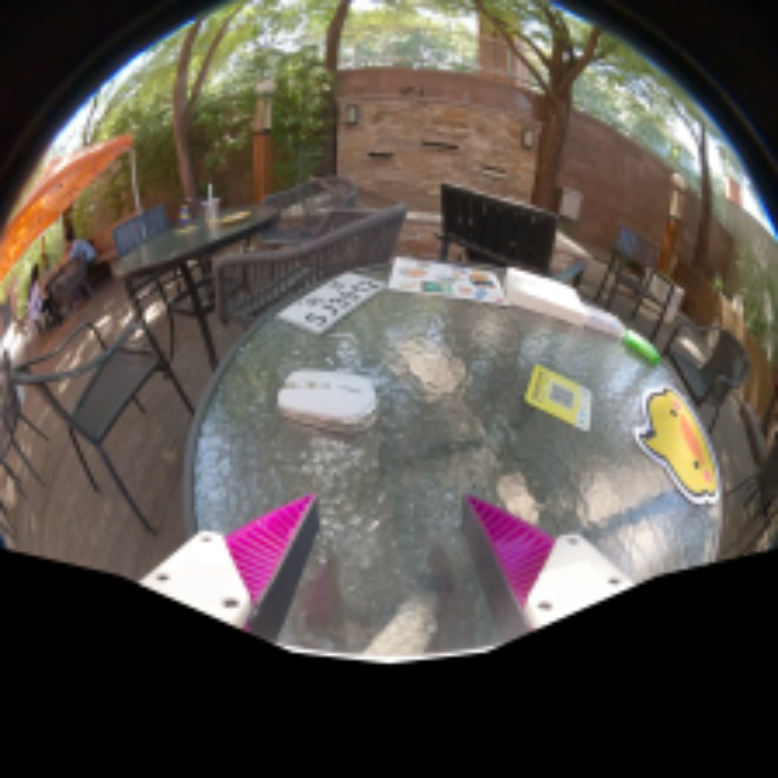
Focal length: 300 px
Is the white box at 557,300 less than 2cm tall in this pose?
No
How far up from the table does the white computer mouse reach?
Around 2.4cm
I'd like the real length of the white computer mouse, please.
Around 9.4cm
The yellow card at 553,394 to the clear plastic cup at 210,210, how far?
Around 135.9cm
